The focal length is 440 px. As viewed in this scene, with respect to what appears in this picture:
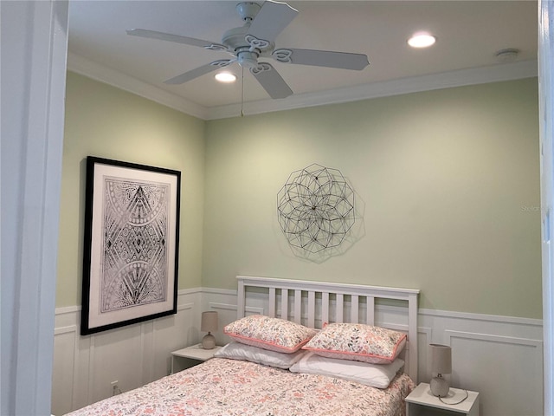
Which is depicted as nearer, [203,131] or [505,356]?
[505,356]

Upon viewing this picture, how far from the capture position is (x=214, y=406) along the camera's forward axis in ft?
8.11

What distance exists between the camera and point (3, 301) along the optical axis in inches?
19.6

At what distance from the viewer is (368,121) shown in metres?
3.53

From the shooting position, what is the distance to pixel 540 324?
2865mm

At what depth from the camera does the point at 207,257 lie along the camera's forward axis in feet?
13.8

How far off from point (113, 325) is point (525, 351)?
286 cm

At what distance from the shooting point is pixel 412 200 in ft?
10.9

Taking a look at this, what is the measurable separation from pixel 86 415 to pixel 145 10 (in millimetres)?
2144

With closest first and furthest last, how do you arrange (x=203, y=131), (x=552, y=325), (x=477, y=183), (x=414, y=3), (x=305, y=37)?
(x=552, y=325)
(x=414, y=3)
(x=305, y=37)
(x=477, y=183)
(x=203, y=131)

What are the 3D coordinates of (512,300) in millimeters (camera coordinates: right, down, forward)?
(1574, 617, 2979)

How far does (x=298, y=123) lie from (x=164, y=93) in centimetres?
116

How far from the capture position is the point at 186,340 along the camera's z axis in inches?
159

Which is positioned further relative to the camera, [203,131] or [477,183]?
[203,131]

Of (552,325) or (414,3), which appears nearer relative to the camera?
(552,325)

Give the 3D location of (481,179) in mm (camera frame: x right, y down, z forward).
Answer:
(1434, -197, 3115)

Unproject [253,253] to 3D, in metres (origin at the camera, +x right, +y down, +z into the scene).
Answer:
(-0.21, 0.41, 3.98)

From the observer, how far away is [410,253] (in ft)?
10.9

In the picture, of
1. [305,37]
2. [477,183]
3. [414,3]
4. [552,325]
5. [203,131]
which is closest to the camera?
[552,325]

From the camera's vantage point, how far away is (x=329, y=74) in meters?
3.29

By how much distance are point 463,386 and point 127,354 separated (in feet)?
8.10

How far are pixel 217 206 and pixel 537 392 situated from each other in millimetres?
2868

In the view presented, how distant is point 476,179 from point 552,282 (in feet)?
9.27
